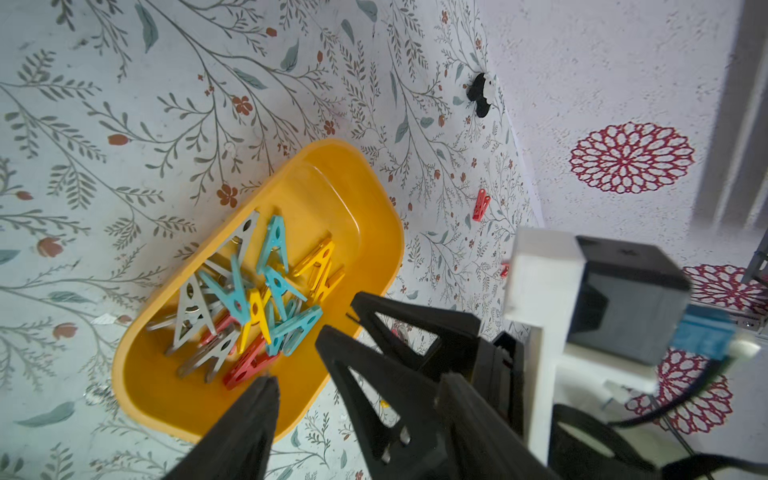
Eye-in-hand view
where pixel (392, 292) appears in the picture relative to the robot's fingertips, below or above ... Above
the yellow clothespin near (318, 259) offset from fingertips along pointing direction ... 19.0 cm
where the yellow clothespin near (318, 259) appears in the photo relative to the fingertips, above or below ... Above
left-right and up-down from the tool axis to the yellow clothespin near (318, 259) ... Left: 5.1 cm, down: 6.3 cm
